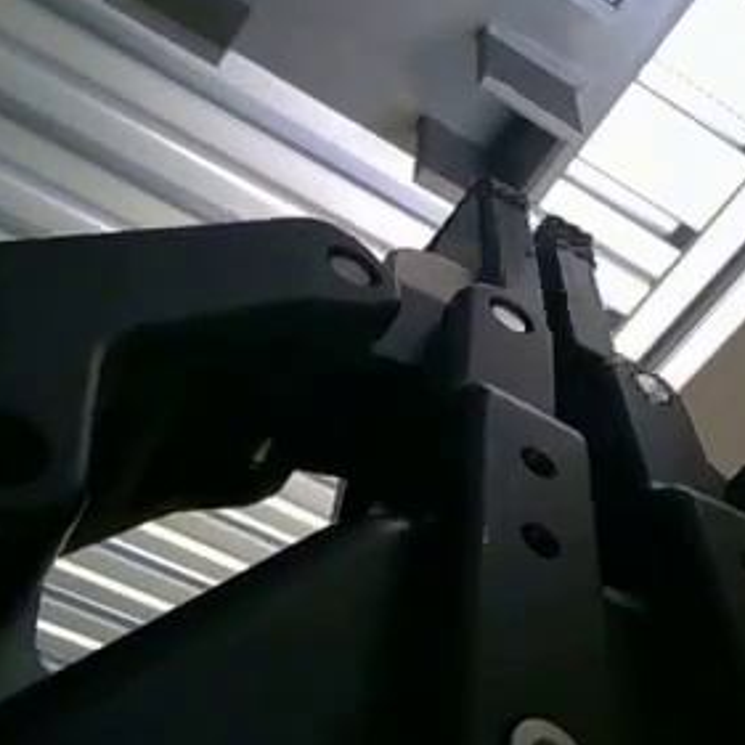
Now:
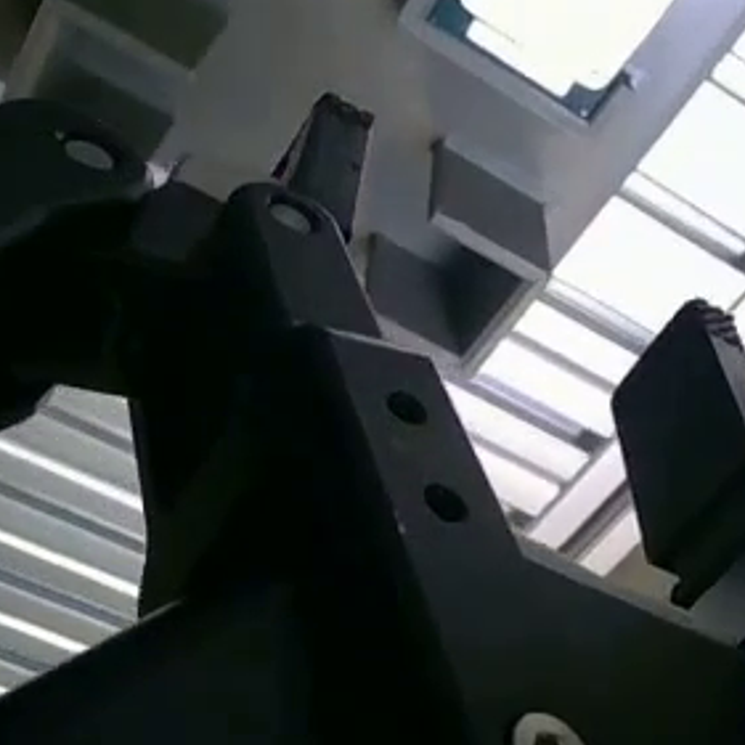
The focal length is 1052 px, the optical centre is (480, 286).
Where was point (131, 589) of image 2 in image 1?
hidden
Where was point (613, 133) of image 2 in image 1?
[636, 21]
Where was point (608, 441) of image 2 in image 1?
[626, 317]
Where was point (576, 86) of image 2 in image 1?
out of view
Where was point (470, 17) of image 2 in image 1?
out of view
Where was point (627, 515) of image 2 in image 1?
hidden
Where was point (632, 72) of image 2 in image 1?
out of view
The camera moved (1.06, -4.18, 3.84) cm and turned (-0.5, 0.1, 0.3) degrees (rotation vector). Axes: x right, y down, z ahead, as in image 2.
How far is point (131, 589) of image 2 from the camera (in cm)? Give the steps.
In image 1: hidden, so can't triangulate
Estimated depth ≈ 36.8 cm
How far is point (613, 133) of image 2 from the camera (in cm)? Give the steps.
In image 1: (636, 21)
Lens distortion: small
Corrected for the turn = (636, 21) rotated by (0.5, -0.1, -0.3) degrees = (633, 10)
Shift in y = 10 - 133 = -123 px
Pixels from centre = 10 - 286 = -276 px
Depth = (focal length * move down - pixels from centre * move ahead) / shift = (1052 * (-4.18) - (-276) * 3.84) / (-123) = (-4397.36 - (-1059.84)) / (-123) = -3337.52 / (-123) = 27.1 cm
